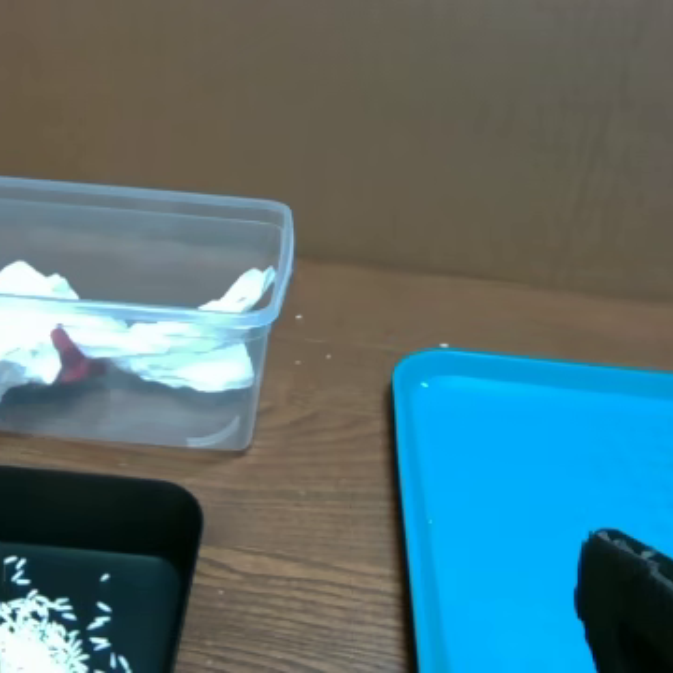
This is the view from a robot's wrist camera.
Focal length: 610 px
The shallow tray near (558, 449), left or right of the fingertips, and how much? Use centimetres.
Right by 16.7 cm
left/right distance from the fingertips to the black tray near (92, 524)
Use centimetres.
Left by 9.3 cm
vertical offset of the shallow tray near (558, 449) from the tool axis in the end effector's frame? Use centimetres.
Down by 15.8 cm
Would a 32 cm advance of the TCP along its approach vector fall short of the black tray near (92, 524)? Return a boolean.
False
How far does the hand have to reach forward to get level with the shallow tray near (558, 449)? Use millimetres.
241 mm
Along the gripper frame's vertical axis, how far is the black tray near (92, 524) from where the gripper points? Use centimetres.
Down by 12.9 cm
